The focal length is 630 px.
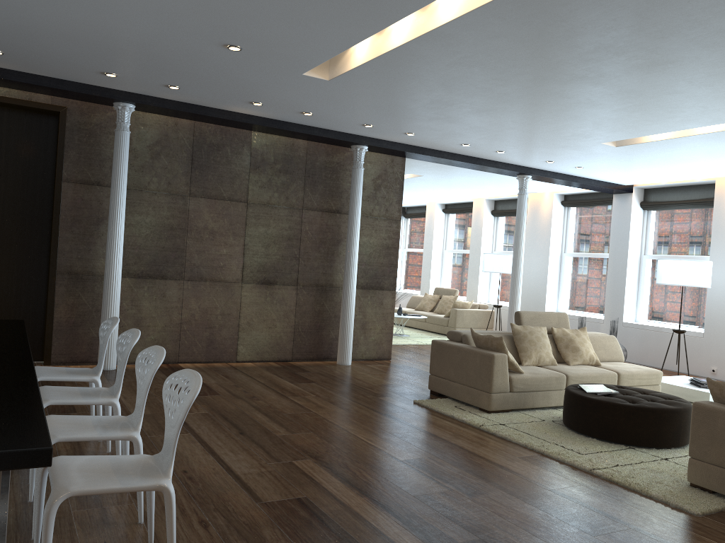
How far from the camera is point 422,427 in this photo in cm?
531

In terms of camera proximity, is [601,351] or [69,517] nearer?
[69,517]

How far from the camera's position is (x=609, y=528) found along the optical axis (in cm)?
342

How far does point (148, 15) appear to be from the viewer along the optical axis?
4.44 meters

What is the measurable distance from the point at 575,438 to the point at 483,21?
339cm

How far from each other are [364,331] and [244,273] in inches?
75.9

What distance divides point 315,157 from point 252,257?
1.57 m

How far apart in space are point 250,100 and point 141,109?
1.32 metres

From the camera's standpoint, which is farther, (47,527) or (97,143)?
(97,143)

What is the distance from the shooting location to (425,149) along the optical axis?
28.2 feet

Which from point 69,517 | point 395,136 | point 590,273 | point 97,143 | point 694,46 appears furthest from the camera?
point 590,273

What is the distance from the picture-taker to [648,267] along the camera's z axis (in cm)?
1079

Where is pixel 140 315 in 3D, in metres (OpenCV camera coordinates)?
(-2.56, 0.51, 7.25)

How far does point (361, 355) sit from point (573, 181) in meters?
4.46

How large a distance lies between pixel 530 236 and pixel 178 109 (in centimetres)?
807

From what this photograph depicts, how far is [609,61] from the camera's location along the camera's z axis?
471 centimetres

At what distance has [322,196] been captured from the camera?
8330 millimetres

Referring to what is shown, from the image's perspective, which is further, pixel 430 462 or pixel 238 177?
pixel 238 177

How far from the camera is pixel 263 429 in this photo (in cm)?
490

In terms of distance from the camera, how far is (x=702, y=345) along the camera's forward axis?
952 cm

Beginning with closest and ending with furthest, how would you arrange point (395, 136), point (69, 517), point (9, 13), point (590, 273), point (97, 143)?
point (69, 517) → point (9, 13) → point (97, 143) → point (395, 136) → point (590, 273)

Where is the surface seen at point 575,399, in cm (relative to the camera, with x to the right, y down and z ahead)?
(185, 111, 543)

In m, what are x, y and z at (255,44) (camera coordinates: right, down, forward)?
(-0.84, -1.77, 4.91)
